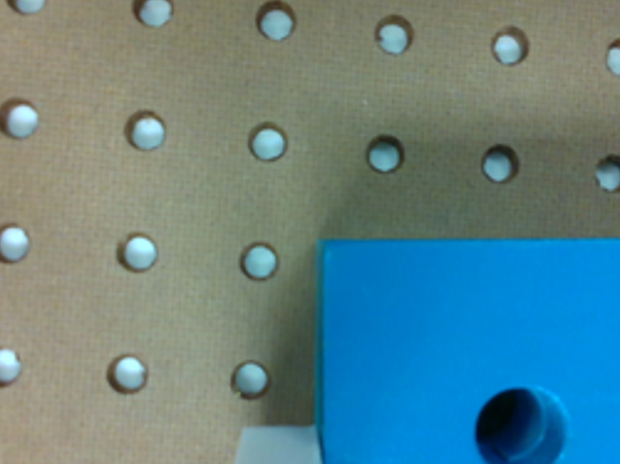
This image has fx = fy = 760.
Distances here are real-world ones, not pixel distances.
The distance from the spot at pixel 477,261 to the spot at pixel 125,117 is 3.2 inches.
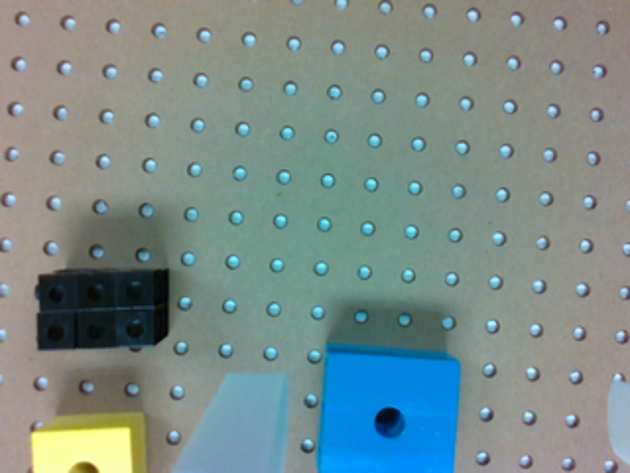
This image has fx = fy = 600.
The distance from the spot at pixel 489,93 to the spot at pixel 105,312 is 9.5 inches.
